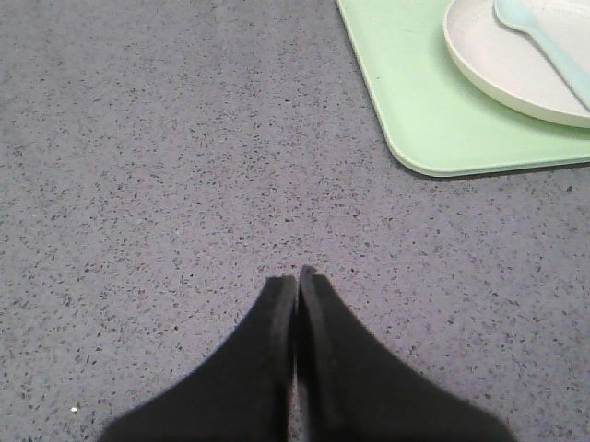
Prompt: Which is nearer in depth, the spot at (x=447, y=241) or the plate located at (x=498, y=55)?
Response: spot at (x=447, y=241)

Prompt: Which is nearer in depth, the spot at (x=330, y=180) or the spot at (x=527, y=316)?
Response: spot at (x=527, y=316)

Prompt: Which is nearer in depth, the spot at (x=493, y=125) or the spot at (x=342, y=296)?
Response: spot at (x=342, y=296)

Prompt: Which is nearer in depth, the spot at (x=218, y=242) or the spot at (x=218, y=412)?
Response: spot at (x=218, y=412)

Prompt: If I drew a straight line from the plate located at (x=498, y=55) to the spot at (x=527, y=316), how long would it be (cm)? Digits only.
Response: 24.3

